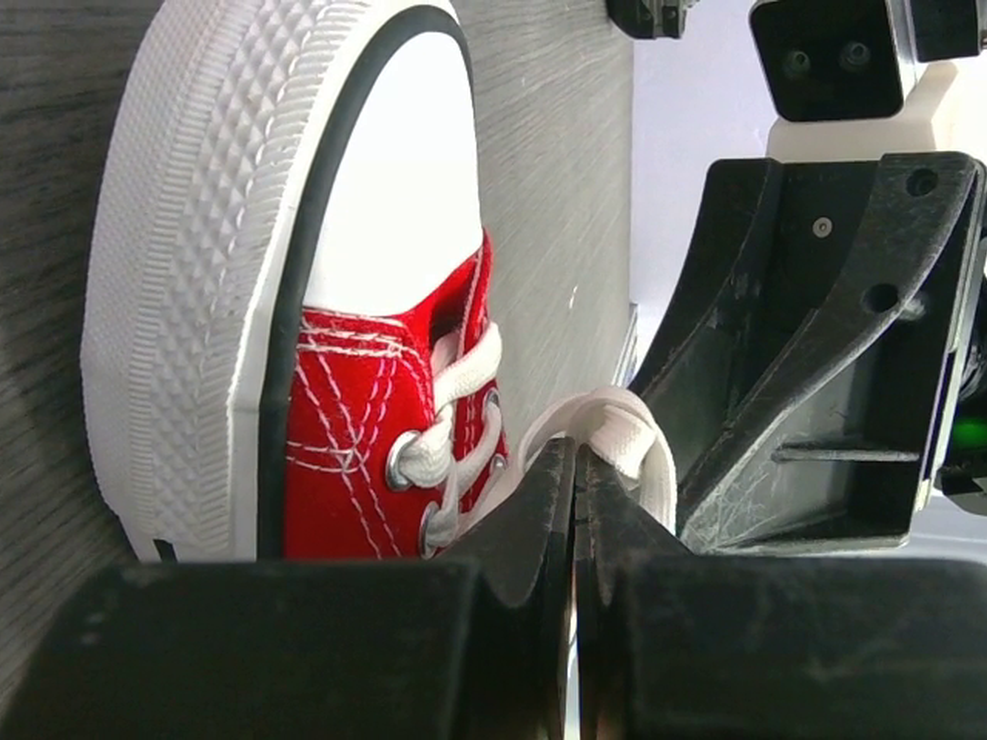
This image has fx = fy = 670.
I need to center on the shoe at (295, 339). Shift left or right? left
distance camera the shoe at (295, 339)
Give it in meters. Leave out the unit. 0.087
